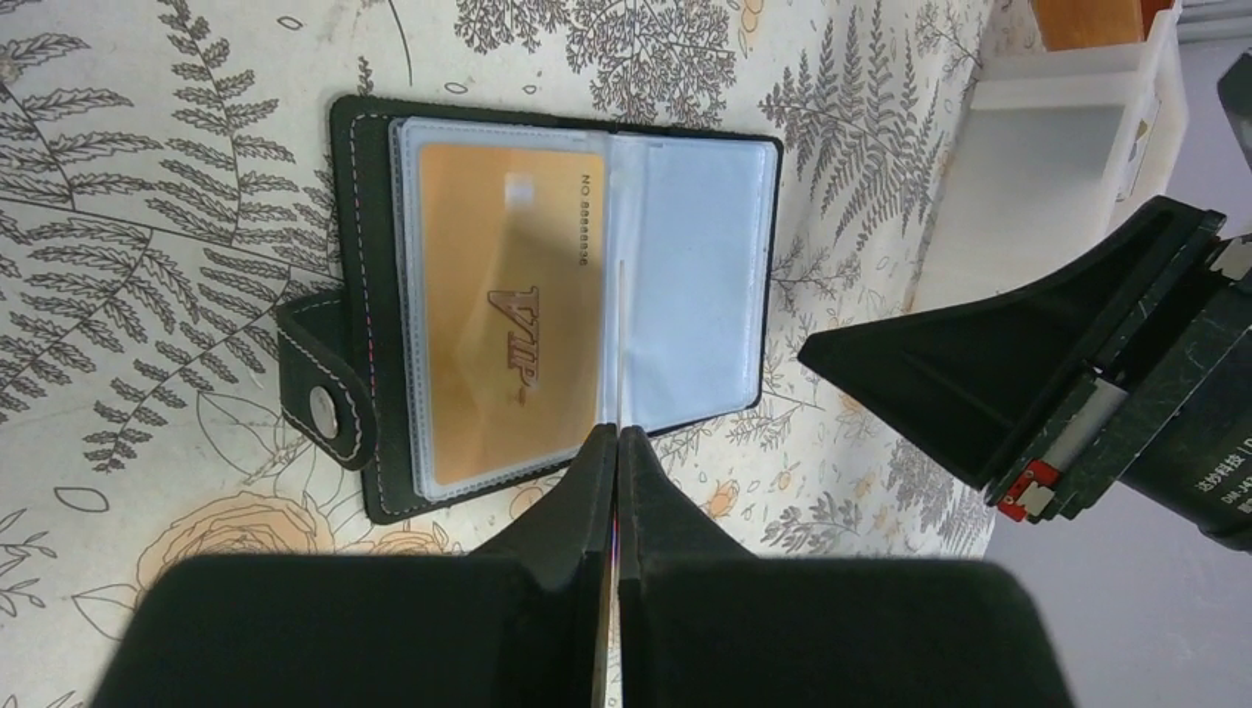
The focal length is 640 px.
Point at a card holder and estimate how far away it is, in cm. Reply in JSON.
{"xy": [688, 185], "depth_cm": 20.0}
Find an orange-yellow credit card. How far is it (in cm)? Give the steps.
Pixel: (510, 199)
Edge pixels: (510, 148), (510, 466)
Apparent size = 466 − 148 = 318 px
Actual size ≈ 8.6 cm
Depth = focal length × actual size ÷ apparent size = 640 × 8.6 ÷ 318 = 17.3 cm
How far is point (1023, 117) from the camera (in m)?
0.32
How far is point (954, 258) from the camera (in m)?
0.34
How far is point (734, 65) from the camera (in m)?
0.21
